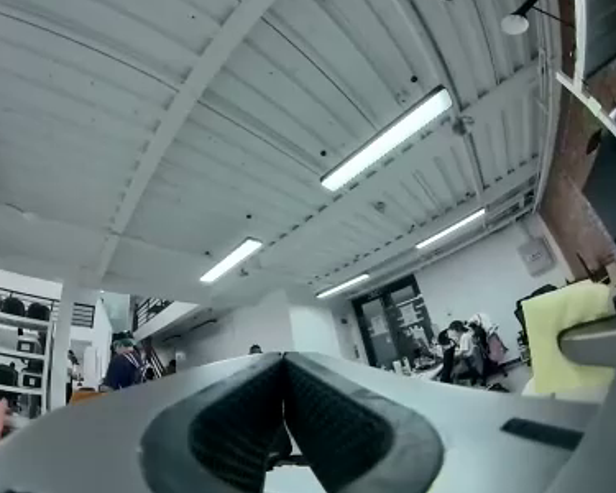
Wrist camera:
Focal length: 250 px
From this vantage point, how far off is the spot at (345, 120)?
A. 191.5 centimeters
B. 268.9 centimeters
A
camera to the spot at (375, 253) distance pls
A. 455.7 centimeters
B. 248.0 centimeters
A
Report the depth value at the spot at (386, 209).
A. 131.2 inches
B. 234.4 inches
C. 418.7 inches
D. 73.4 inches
A
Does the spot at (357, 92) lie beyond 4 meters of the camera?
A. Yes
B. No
B
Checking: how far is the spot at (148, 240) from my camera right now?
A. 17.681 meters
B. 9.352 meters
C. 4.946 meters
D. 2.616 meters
D
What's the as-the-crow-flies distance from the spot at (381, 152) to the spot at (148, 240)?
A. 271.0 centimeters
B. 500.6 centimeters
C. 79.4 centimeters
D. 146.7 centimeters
A
